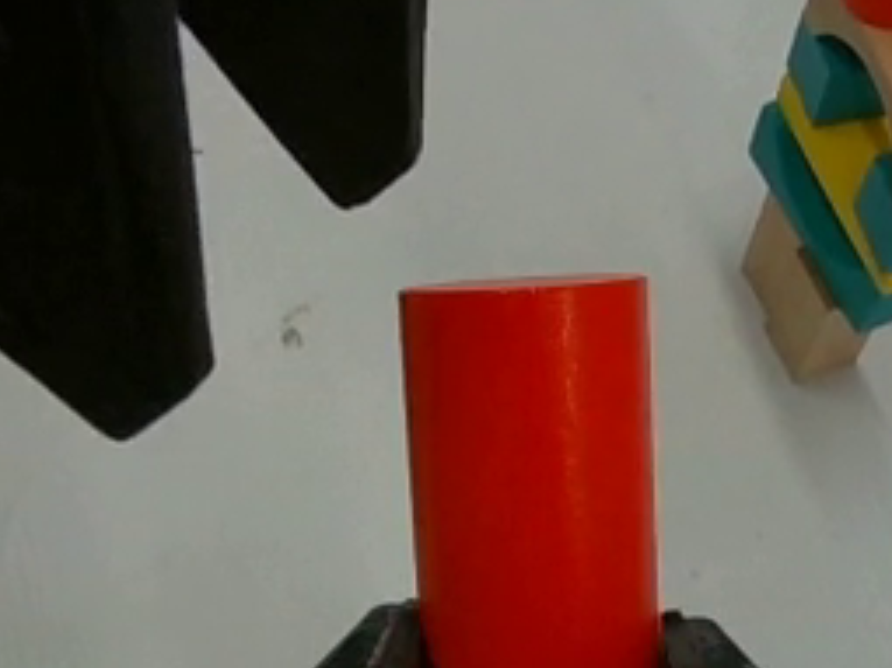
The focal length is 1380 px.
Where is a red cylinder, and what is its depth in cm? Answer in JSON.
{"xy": [526, 368], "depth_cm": 12.5}
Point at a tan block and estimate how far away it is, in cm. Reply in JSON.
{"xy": [806, 323], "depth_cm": 44.6}
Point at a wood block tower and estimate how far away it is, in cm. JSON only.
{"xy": [851, 113], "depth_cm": 39.8}
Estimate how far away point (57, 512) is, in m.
0.44
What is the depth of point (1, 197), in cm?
11.1
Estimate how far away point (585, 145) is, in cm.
50.7
